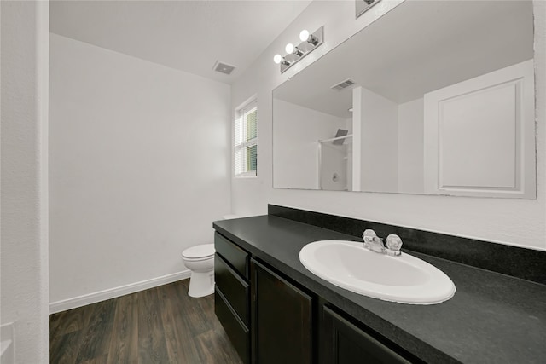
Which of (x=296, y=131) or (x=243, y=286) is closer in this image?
(x=243, y=286)

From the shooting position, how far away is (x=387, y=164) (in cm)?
102

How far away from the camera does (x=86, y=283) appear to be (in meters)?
1.90

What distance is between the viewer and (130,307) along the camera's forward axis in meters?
1.86

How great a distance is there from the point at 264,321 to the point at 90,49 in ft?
9.08

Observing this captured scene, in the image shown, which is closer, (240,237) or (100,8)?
(240,237)

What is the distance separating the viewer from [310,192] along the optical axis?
4.95 feet

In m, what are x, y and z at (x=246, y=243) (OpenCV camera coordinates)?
(-0.14, 0.32, 1.05)

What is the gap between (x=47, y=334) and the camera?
0.68 meters

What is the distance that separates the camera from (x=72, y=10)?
1.54 m

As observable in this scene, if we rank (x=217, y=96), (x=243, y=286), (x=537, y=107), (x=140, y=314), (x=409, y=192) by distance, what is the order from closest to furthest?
(x=537, y=107), (x=409, y=192), (x=243, y=286), (x=140, y=314), (x=217, y=96)

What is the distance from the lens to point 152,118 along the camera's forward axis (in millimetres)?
2217

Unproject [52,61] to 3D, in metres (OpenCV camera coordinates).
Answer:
(-1.95, -1.06, 1.76)

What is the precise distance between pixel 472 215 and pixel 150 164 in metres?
2.59

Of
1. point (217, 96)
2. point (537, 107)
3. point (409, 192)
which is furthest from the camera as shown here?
point (217, 96)

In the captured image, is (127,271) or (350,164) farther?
(127,271)

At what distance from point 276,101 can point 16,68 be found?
152 centimetres

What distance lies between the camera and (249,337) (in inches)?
41.9

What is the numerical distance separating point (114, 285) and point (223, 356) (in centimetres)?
147

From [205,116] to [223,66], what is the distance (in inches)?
24.4

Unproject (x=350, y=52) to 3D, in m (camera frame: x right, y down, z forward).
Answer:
(0.46, -0.77, 1.19)

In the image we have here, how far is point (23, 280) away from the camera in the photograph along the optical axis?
598 millimetres

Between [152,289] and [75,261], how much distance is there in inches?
29.5
